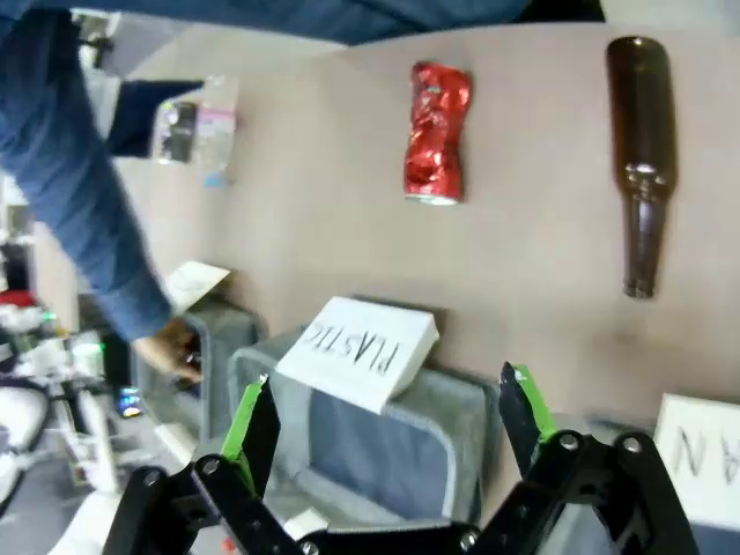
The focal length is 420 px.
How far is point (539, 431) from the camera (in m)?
0.103
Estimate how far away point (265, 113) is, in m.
0.506
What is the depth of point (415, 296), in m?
0.374
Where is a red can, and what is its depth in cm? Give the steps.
Position in the image: (443, 87)
Endpoints: (410, 132), (459, 135)
Apparent span = √((459 − 410)² + (135 − 132)²) = 49 px
Actual span ≈ 3.9 cm
Depth = focal length × actual span / apparent span = 420 × 3.9 / 49 = 33.4 cm
